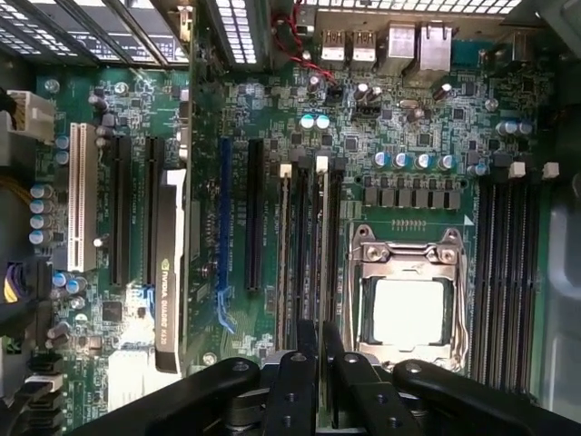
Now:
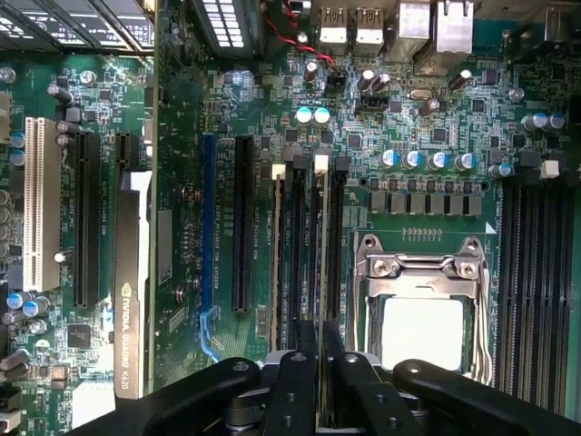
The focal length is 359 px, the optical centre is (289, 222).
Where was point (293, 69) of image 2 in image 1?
[298, 81]
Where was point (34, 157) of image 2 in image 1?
[78, 157]
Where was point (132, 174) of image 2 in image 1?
[168, 172]
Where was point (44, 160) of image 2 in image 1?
[85, 159]
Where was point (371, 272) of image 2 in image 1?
[365, 257]
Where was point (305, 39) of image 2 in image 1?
[308, 56]
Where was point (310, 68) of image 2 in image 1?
[312, 81]
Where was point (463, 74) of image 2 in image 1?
[444, 87]
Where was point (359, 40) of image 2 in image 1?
[355, 58]
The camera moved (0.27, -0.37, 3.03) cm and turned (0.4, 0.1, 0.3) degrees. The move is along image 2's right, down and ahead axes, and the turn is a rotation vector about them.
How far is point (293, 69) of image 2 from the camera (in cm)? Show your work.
Match in image 1: (298, 81)
Lens distortion: small
With the camera's turn undone = (298, 81) rotated by (-0.4, -0.1, -0.3) degrees = (297, 84)
Parallax in y = 84 - 69 = 15 px
Pixels from centre = 84 - 222 = -138 px
Depth = (focal length · move down - pixels from centre · move ahead) / parallax = (359 · (-0.37) - (-138) · 3.03) / 15 = (-132.83 - (-418.14)) / 15 = 285.31 / 15 = 19.0 cm
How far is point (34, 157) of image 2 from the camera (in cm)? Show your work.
Match in image 1: (78, 157)
Lens distortion: small
With the camera's turn undone = (78, 157) rotated by (-0.4, -0.1, -0.3) degrees = (77, 161)
Parallax in x = 77 - 34 = 43 px
Pixels from centre = 77 - 289 = -212 px
Depth = (focal length · move right - pixels from centre · move ahead) / parallax = (359 · 0.27 - (-212) · 3.03) / 43 = (96.93 - (-642.36)) / 43 = 739.29 / 43 = 17.2 cm
